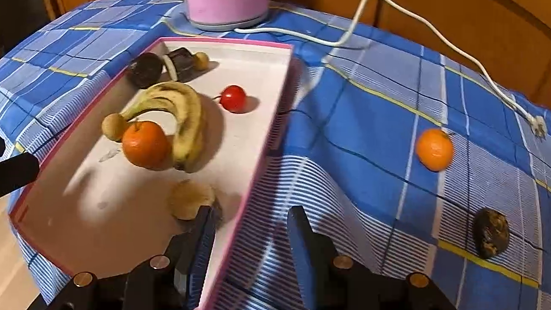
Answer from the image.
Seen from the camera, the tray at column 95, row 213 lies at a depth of 18.2 cm.
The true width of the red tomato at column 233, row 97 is 2.5 cm.
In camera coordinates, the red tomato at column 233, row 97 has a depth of 24.3 cm.
